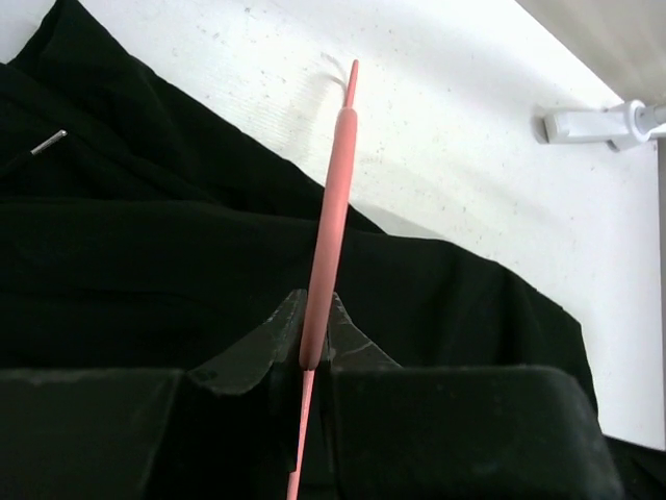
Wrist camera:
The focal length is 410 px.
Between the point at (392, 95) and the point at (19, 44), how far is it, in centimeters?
24.8 cm
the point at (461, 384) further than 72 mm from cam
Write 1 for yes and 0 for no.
0
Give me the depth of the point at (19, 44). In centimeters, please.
20.5 cm
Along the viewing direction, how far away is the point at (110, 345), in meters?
0.200 m
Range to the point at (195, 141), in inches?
9.6 in
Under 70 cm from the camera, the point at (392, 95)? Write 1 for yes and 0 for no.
1
